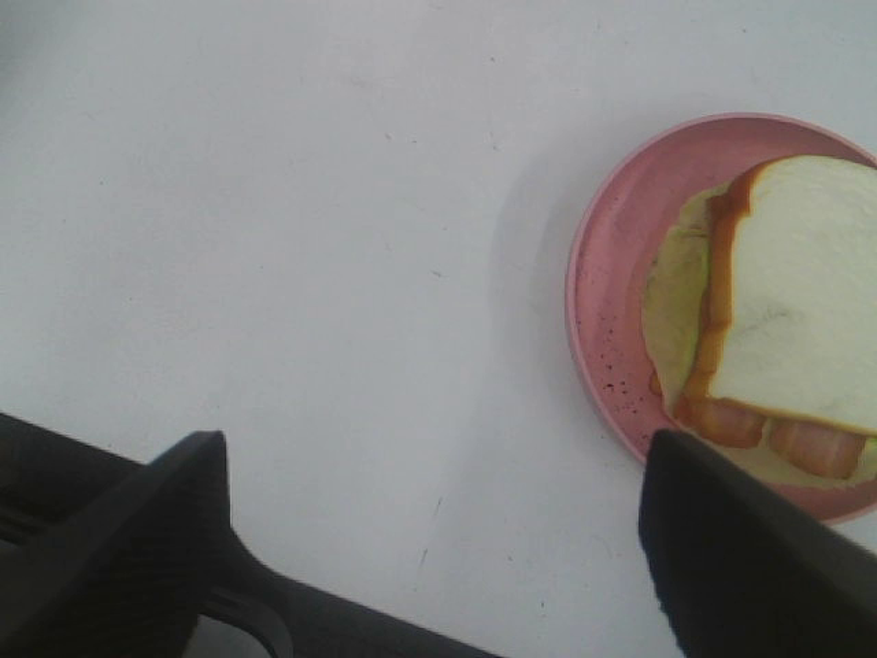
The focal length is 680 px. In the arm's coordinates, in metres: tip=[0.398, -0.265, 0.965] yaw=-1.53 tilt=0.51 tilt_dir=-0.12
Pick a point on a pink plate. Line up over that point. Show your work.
Pink plate: at (705, 151)
Going straight down, the gripper lands at: (387, 428)
Offset right in the image ≈ 0.168 m
Offset up in the image ≈ 0.146 m
Image right, in the arm's axes = (cos(yaw), sin(yaw)) = (cos(-1.53), sin(-1.53)) = (0.041, -0.999)
Image up, in the arm's axes = (-sin(yaw), cos(yaw)) = (0.999, 0.041)
Move = offset right × image right + offset up × image up = 0.168 × (0.041, -0.999) + 0.146 × (0.999, 0.041) = (0.153, -0.162) m
Target = tip + move = (0.398, -0.265) + (0.153, -0.162) = (0.551, -0.427) m
Length of the move = √(0.153² + (-0.162)²) = 0.223 m
Lined up already (within 0.02 m)? 0.223 ≥ 0.02, so no
